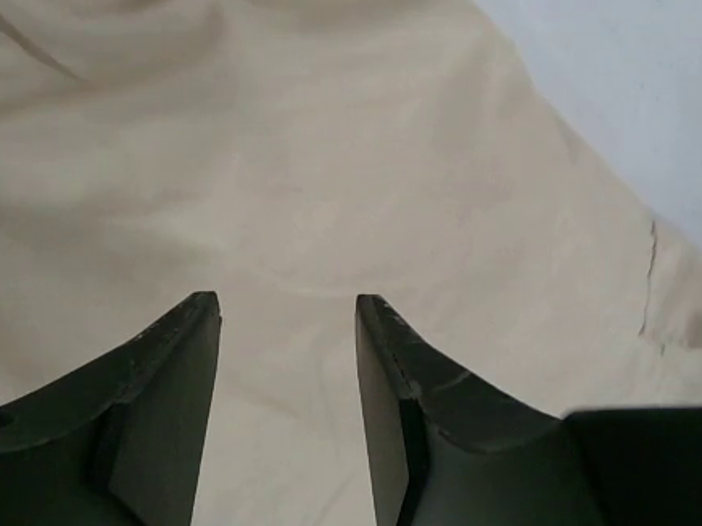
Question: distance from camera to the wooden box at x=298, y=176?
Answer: I don't see the wooden box anywhere in the frame.

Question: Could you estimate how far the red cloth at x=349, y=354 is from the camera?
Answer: I don't see a red cloth.

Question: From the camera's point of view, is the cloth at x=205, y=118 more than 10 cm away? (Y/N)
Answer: Y

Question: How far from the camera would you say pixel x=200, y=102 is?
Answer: Maybe 21.6 cm.

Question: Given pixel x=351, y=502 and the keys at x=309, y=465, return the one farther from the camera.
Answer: I can't see the keys here.

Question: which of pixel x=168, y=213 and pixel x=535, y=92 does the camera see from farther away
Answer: Looks like pixel x=535, y=92.

